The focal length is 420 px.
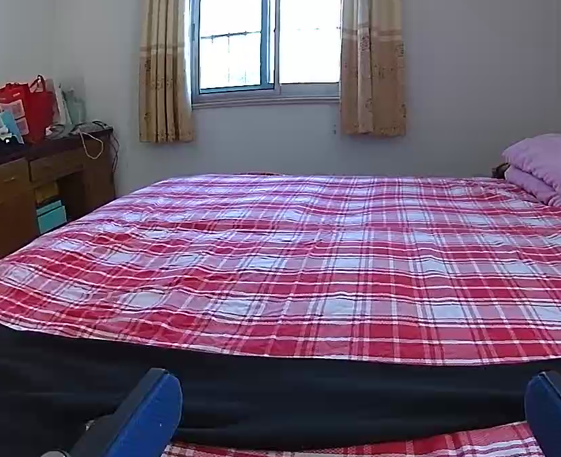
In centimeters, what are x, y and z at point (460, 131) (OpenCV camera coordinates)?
(101.1, -56.5, 219.8)

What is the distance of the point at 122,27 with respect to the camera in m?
2.522

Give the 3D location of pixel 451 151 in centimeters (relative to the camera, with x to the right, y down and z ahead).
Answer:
(96.4, -45.5, 223.9)

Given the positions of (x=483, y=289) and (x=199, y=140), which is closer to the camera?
(x=483, y=289)

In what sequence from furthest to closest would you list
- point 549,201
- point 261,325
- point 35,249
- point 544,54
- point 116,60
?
point 116,60 > point 544,54 > point 549,201 > point 35,249 > point 261,325

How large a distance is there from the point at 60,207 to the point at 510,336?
2.466 metres

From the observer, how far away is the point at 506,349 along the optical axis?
0.469 metres

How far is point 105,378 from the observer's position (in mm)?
462

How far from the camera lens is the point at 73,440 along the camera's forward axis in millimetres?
351

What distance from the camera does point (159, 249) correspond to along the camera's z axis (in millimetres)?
908

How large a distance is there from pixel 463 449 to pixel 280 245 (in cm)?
62.9

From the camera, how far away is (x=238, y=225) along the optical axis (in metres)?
1.051

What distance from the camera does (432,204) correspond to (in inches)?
46.04

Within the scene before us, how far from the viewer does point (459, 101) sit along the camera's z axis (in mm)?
2156

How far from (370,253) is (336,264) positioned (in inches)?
3.61

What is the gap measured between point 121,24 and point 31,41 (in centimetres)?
71.5

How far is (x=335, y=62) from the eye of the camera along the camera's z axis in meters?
2.366

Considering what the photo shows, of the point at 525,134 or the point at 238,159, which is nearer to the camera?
the point at 525,134

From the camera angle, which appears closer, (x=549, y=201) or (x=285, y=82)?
(x=549, y=201)

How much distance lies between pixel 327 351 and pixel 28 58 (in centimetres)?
302.5

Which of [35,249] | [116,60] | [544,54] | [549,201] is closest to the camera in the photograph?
[35,249]

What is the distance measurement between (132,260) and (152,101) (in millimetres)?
1911

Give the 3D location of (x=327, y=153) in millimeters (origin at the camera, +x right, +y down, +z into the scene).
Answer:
(268, -443, 2436)
